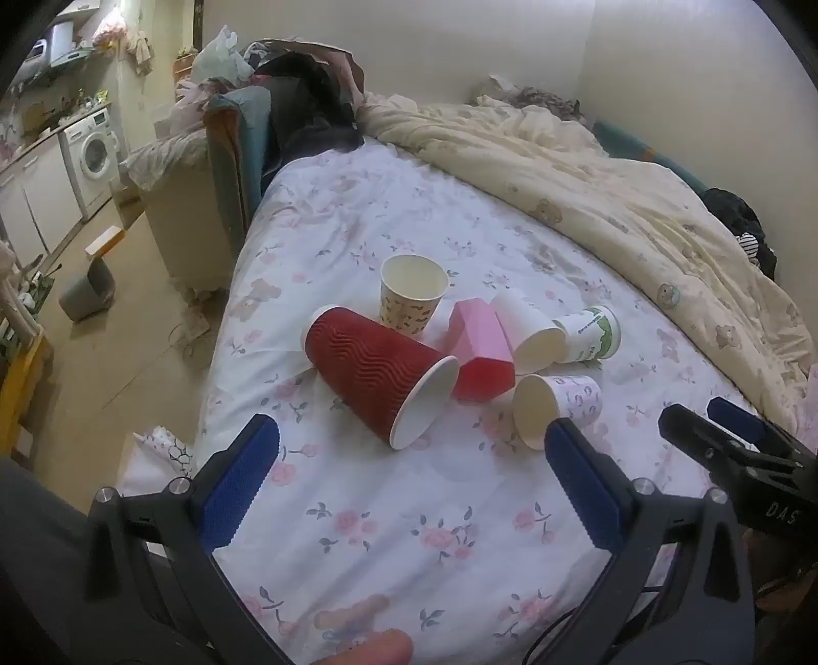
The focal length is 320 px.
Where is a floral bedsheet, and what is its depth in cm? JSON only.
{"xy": [399, 521], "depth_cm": 20.6}
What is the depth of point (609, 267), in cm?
49.3
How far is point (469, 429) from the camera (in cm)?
27.7
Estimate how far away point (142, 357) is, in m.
0.761
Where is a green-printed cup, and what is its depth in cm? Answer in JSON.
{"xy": [590, 333], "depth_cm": 31.0}
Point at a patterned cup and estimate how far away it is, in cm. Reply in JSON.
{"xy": [409, 297], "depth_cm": 28.5}
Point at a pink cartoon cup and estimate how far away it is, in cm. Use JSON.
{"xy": [557, 403], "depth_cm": 23.4}
